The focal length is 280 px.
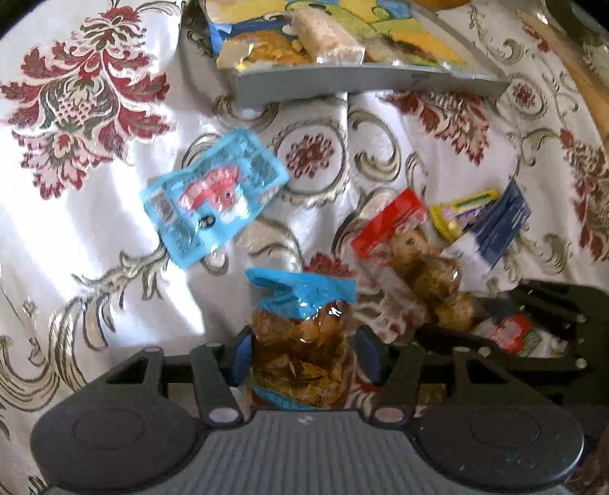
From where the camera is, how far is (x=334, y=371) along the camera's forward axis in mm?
135

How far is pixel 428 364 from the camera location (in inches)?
3.29

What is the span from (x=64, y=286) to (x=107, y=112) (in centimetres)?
13.1

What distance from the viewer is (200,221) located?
0.161 meters

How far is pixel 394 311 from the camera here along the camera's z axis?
0.185m

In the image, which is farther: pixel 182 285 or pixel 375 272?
pixel 375 272

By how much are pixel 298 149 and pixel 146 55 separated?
157mm

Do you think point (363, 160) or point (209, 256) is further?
point (363, 160)

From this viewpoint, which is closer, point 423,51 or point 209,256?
point 209,256

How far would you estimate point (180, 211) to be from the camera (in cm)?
16.0

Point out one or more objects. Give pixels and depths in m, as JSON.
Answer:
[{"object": "floral cloth", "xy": [95, 236], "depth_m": 0.130}]

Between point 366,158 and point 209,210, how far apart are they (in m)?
0.119

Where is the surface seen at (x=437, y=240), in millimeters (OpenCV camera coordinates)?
(107, -20, 214)

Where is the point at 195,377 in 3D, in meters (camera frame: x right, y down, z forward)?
(-0.032, 0.033, 0.073)

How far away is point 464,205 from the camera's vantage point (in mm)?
223

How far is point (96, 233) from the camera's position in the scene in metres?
0.131

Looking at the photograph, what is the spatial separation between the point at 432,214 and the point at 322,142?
10.9 centimetres

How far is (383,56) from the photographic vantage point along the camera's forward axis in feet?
0.662
